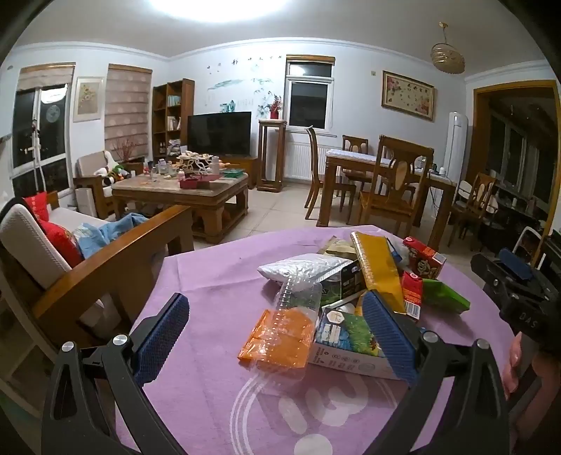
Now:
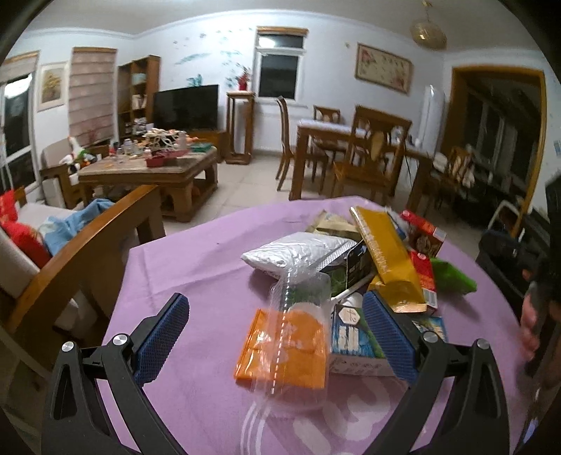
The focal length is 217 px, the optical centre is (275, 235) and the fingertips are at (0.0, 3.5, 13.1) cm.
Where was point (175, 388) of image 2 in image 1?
[189, 361]
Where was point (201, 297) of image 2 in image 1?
[221, 298]
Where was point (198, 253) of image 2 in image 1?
[222, 265]
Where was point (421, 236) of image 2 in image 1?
[421, 260]
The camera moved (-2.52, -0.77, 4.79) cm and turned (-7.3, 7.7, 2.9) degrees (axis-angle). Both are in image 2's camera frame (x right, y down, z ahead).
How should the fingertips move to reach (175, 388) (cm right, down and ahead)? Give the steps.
Match in image 1: (189, 361)
Lens distortion: too large to triangulate
Estimated depth ≈ 12.3 cm
Right of the camera ≈ -7.7 cm
Down from the camera ≈ 11.9 cm
From the fingertips = (right, down, depth) - fingertips = (-7.7, 11.9, 12.3) - (0.0, 3.5, 13.1) = (-7.7, 8.4, -0.8) cm
If I closed now, would that point be between the fingertips? no
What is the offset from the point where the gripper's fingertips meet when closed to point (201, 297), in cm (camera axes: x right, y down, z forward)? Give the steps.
Match in image 1: (221, 298)
Lens distortion: too large to triangulate
Estimated depth ≈ 20.3 cm
Right of the camera ≈ -7.4 cm
Down from the camera ≈ 6.3 cm
From the fingertips = (right, down, depth) - fingertips = (-7.4, 6.3, 20.3) - (0.0, 3.5, 13.1) = (-7.4, 2.8, 7.2) cm
If I closed now, would that point be between the fingertips? no
